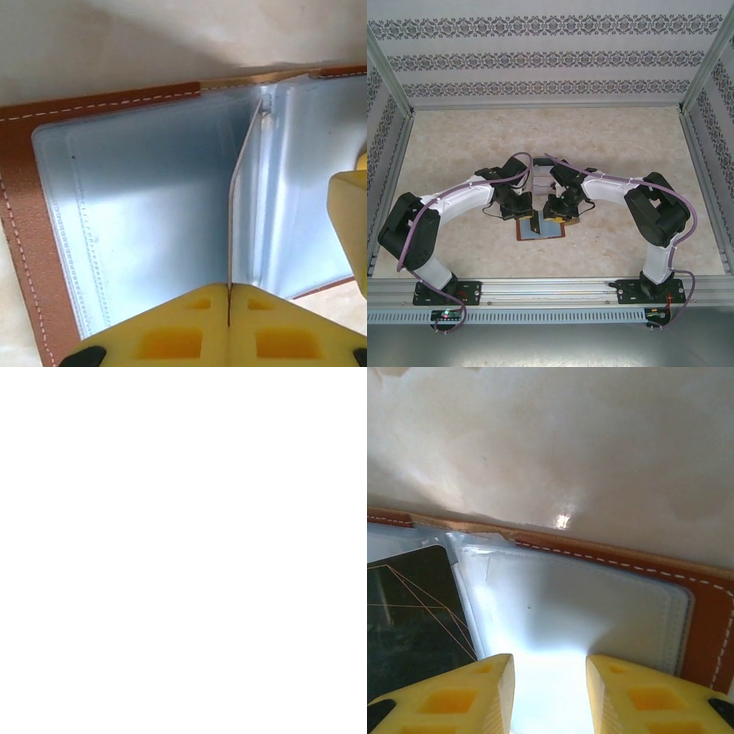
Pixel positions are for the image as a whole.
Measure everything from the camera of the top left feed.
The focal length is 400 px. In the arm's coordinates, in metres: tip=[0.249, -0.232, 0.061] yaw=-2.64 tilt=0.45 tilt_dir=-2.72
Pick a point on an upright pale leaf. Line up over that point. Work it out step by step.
Upright pale leaf: at (248, 176)
Where the gripper would land: (168, 203)
Error right in the picture ≈ 0.030 m
Error up in the picture ≈ 0.004 m
Picture right, in the arm's axes = (cos(yaw), sin(yaw)) = (cos(-2.64), sin(-2.64)) = (-0.877, -0.481)
Picture up, in the arm's axes = (-sin(yaw), cos(yaw)) = (0.481, -0.877)
Move = error right * picture right + error up * picture up = 0.030 * (-0.877, -0.481) + 0.004 * (0.481, -0.877) = (-0.024, -0.018) m
Goal = tip + move = (0.249, -0.232) + (-0.024, -0.018) = (0.225, -0.250) m
Distance to move = sqrt((-0.024)^2 + (-0.018)^2) = 0.030 m
Lined up before the move (within 0.02 m)? 0.030 >= 0.02, so no
